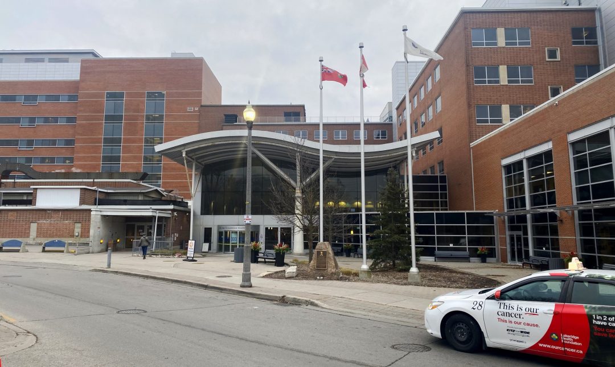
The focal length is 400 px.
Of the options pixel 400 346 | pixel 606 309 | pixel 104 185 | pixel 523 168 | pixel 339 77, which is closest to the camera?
pixel 606 309

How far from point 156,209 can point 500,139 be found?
2737 centimetres

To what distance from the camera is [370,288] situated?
565 inches

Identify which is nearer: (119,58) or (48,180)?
(48,180)

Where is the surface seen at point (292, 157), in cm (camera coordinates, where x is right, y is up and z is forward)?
(-130, 220, 3434)

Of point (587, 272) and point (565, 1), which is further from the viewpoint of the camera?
point (565, 1)

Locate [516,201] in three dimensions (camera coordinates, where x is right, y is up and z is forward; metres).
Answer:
(13.93, -1.22, 26.70)

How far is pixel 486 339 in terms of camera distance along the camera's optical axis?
22.2 feet

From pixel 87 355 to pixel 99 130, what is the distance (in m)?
59.8

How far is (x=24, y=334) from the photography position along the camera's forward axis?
739cm

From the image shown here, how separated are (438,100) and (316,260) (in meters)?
28.9

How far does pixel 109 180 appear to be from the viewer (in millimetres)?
40375

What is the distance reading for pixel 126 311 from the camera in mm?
9883

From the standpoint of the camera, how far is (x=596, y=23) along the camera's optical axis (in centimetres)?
3344

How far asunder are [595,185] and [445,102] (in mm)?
20485

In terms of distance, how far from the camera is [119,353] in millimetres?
6418

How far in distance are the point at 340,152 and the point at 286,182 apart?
5503 mm

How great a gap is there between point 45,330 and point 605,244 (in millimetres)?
21789

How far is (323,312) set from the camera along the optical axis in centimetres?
1056

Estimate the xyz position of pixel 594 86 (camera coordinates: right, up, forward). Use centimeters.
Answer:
(1333, 450, 1861)

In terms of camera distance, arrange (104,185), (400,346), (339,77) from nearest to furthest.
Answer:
(400,346)
(339,77)
(104,185)

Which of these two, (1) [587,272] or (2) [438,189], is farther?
(2) [438,189]

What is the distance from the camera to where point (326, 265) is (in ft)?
57.5
